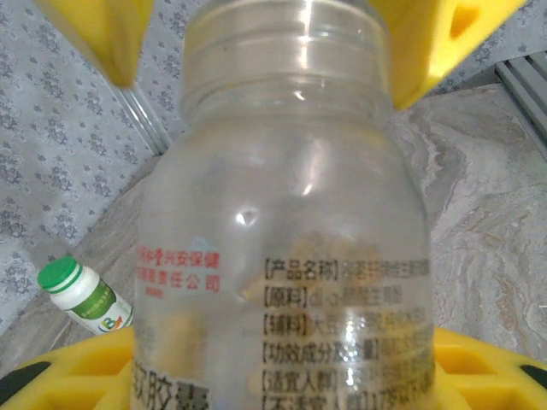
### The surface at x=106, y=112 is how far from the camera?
I'd say 71.6 cm.

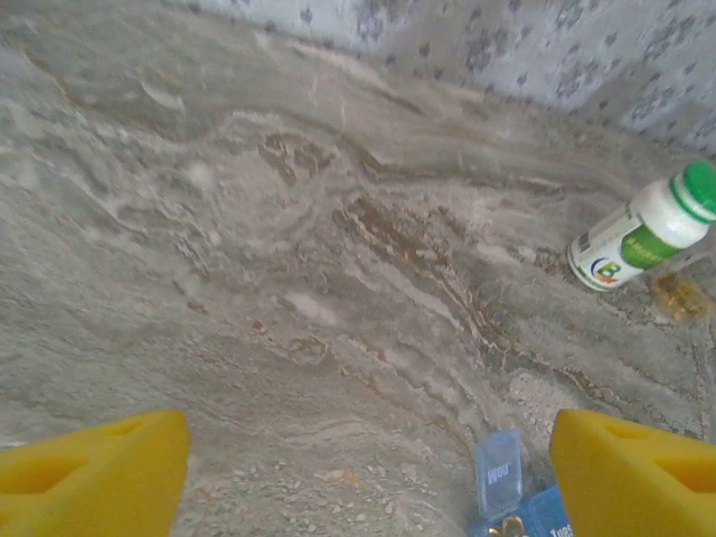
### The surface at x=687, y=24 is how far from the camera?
I'd say 42.4 cm.

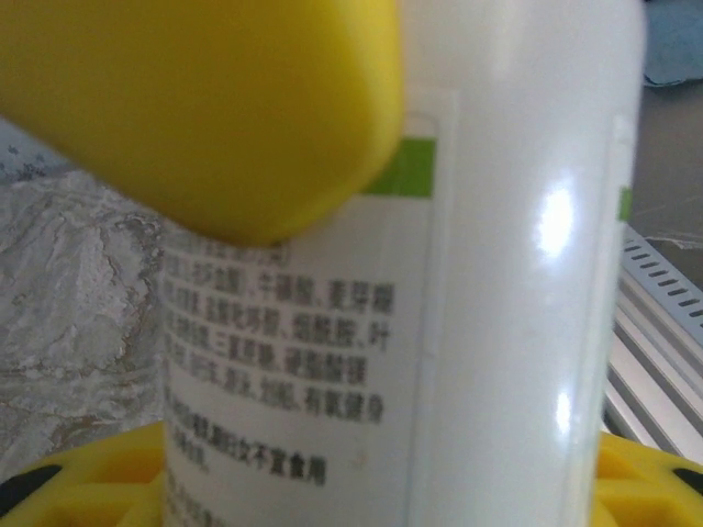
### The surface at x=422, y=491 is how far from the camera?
I'd say 4.6 cm.

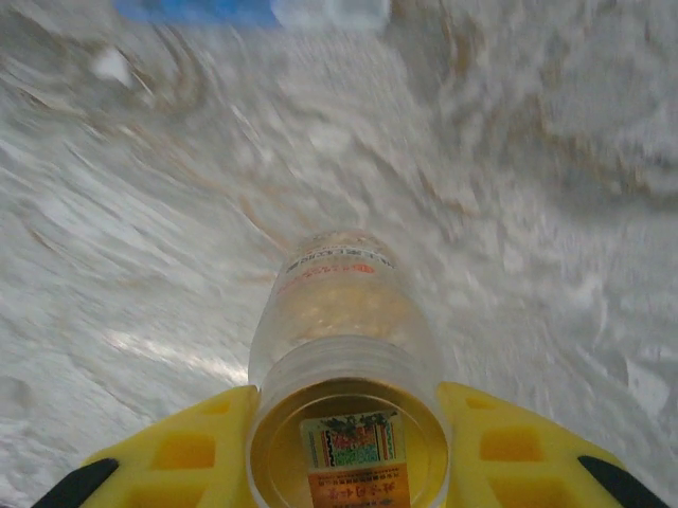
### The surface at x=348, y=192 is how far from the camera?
I'd say 23.7 cm.

